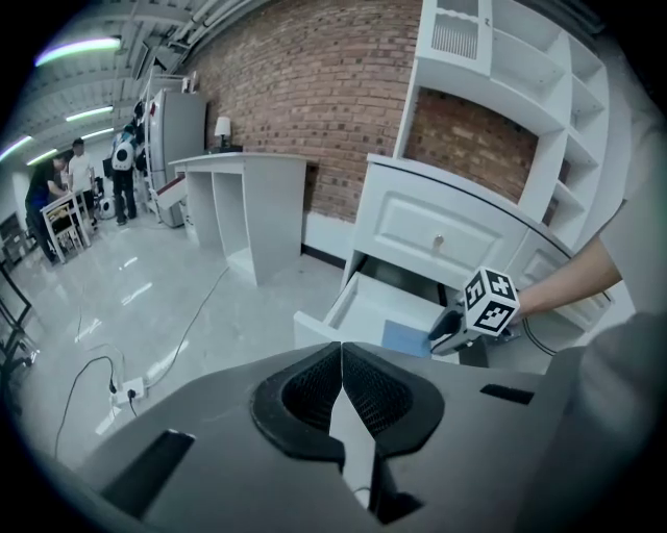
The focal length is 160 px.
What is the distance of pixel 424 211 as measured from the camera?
0.316m

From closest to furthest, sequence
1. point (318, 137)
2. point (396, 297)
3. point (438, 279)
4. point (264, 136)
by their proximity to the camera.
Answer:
point (438, 279), point (396, 297), point (318, 137), point (264, 136)

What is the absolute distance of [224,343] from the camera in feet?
1.972

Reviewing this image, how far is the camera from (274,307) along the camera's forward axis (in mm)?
840

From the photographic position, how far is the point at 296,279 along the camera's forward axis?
1.070m

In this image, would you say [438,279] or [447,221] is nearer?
[447,221]

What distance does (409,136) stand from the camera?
2.325 feet

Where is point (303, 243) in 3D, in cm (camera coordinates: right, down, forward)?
(-30.1, -17.9, 133.6)

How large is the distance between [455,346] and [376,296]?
1.050 ft

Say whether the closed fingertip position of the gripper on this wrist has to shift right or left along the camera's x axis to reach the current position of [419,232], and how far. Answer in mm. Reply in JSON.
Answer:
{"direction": "right", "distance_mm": 181}

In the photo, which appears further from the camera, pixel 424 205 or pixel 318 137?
pixel 318 137

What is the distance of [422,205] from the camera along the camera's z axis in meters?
0.311

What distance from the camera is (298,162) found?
0.844 m

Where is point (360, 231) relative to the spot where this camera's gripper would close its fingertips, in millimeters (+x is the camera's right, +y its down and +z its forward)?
(48, -138, 295)

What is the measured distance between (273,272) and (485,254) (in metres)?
1.098

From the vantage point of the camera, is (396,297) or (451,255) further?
(396,297)

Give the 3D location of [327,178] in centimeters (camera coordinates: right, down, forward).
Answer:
(-7.7, -60.1, 102.9)

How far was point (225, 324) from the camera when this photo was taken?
677 millimetres

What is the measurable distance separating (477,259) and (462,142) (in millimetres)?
800

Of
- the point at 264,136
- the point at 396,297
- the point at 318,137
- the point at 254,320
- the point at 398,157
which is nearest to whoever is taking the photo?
the point at 396,297

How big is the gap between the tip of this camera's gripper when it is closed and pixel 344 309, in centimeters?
40.1

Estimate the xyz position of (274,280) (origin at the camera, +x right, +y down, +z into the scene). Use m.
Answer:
(-0.433, 0.115, 1.017)

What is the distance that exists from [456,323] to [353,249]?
0.318 metres

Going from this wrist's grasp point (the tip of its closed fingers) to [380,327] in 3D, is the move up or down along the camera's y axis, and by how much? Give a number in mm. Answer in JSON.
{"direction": "down", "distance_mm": 146}

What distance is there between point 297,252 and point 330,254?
27.3cm

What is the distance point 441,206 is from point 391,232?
129 mm

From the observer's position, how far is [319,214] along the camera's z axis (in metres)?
1.193
